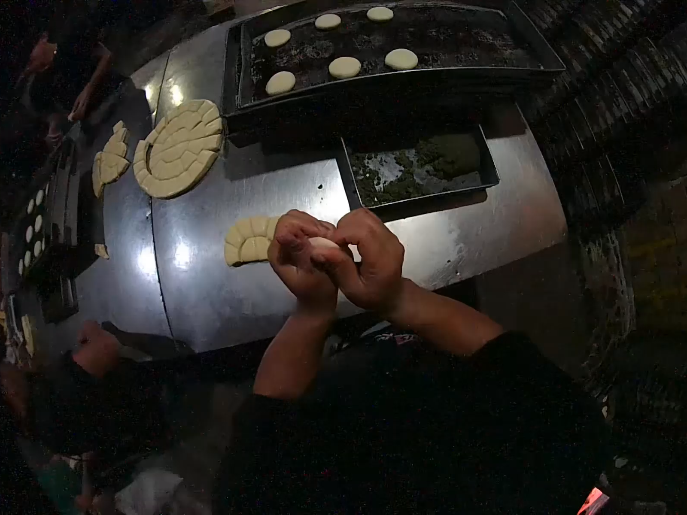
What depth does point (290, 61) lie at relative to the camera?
1.654 feet

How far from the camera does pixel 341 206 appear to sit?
0.63 meters

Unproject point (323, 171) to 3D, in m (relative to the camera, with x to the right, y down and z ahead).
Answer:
(-0.052, -0.215, 0.637)

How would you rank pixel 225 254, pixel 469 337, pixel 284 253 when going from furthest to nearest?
pixel 225 254 → pixel 469 337 → pixel 284 253

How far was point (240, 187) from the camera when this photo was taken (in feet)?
2.05

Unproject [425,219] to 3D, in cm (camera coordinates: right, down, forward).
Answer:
(20.3, -9.3, 62.7)

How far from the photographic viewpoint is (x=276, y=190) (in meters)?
0.63

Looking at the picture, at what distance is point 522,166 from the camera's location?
62.8 cm

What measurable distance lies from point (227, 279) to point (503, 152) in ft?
2.77

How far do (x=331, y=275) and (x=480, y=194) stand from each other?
571 millimetres

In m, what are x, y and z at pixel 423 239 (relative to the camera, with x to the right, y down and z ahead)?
(0.193, -0.043, 0.620)

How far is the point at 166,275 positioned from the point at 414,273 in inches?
26.55

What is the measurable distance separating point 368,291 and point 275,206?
17.60 inches

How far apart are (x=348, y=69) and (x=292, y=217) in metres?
0.42

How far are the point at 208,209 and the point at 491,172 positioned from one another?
0.74 m

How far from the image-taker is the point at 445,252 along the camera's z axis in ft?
2.04

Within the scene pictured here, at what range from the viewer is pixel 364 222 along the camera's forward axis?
238 mm

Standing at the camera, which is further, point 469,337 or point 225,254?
point 225,254

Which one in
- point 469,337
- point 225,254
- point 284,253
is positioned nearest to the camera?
point 284,253

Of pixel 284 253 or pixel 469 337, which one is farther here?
pixel 469 337

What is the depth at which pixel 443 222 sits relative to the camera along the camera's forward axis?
0.63 m

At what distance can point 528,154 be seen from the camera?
632mm

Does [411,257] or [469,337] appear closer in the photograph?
[469,337]
